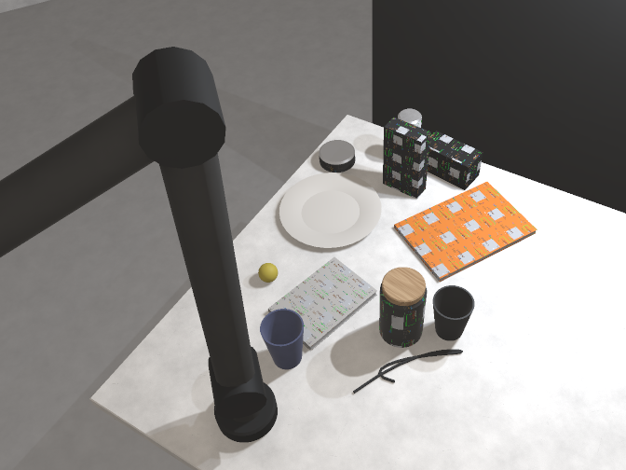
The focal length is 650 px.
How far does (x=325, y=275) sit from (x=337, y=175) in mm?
288

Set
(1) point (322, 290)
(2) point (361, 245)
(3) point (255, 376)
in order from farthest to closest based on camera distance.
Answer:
(2) point (361, 245)
(1) point (322, 290)
(3) point (255, 376)

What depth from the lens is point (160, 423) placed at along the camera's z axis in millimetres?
1142

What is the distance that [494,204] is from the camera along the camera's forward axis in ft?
4.609

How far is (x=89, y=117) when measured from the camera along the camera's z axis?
2.772 metres

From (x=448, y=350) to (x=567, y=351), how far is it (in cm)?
21.8

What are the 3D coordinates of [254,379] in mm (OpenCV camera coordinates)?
(-91, 225, 1020)

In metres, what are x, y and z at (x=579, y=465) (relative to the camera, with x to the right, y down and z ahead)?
(0.434, 0.375, 1.039)

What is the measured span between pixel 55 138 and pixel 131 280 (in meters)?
0.868

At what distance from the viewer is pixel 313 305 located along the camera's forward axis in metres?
1.262

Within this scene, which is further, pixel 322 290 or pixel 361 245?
pixel 361 245

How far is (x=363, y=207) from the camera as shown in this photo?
1432mm

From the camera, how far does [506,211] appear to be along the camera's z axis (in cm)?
139.0

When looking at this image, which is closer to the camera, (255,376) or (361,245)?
(255,376)

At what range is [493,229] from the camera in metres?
1.359

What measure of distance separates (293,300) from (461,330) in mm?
327

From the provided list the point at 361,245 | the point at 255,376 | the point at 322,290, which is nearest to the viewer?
the point at 255,376

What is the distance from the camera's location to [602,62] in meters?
1.340

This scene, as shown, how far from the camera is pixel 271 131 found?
8.640 ft

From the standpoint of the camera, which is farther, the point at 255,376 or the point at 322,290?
the point at 322,290

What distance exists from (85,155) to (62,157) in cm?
2.3

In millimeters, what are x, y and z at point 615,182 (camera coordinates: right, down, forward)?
(722, -126, 1522)

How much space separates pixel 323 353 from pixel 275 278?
193 millimetres
